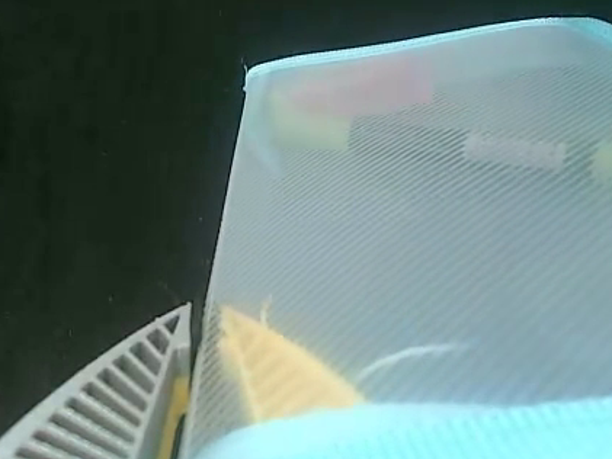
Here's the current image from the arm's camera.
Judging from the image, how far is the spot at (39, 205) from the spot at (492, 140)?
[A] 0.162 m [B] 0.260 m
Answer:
[A]
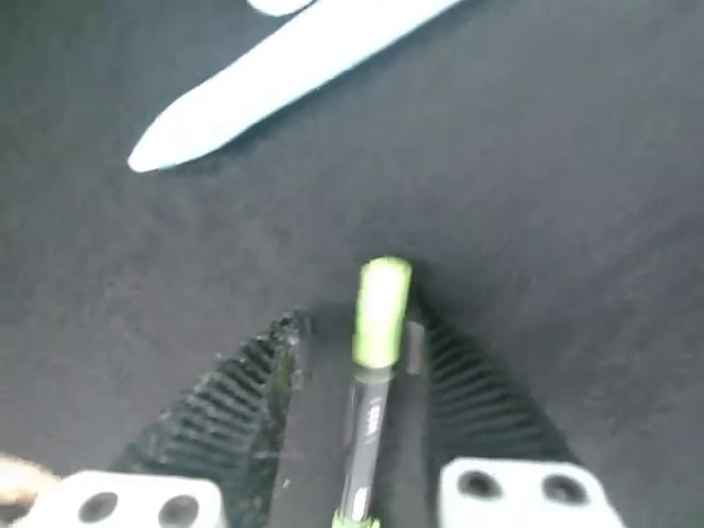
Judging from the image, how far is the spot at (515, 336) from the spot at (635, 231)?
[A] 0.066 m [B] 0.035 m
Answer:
[B]
